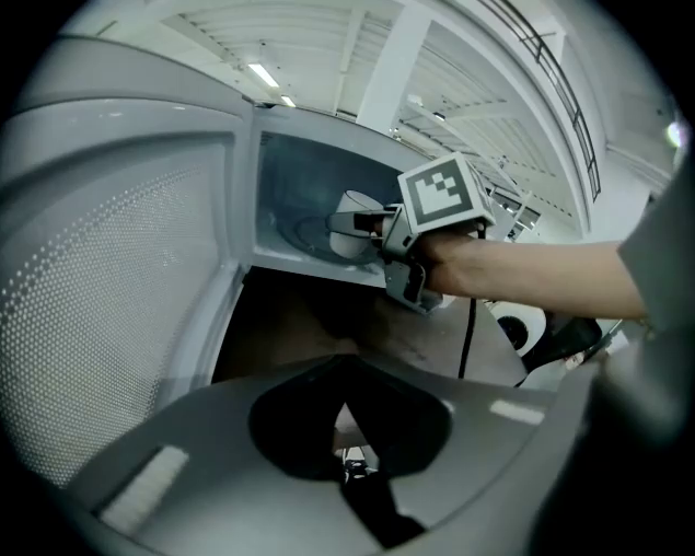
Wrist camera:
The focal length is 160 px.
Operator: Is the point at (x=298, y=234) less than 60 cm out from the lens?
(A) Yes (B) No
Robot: A
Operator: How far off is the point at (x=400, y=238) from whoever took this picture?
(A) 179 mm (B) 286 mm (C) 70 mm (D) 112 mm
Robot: A
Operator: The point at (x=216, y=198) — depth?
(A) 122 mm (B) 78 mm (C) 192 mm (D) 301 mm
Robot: A
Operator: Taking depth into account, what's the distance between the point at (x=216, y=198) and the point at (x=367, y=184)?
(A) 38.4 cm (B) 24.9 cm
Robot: A
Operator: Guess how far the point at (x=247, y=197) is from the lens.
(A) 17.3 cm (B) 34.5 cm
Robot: A
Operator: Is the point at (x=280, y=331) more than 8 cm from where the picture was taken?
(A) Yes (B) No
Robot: A
